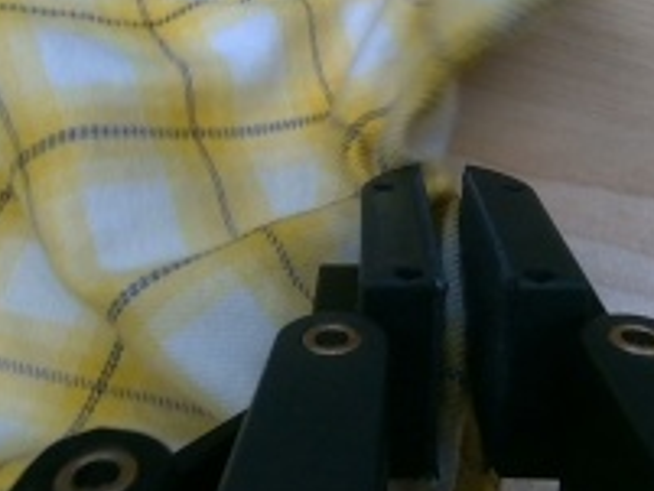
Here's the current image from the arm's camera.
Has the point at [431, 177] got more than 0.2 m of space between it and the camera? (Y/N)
N
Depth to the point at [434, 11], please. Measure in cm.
Roughly 14.1 cm
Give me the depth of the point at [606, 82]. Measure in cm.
Roughly 14.8 cm
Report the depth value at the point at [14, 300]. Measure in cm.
Roughly 10.5 cm
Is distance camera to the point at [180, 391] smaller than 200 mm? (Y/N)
Y
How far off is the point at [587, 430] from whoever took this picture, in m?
Roughly 0.069 m
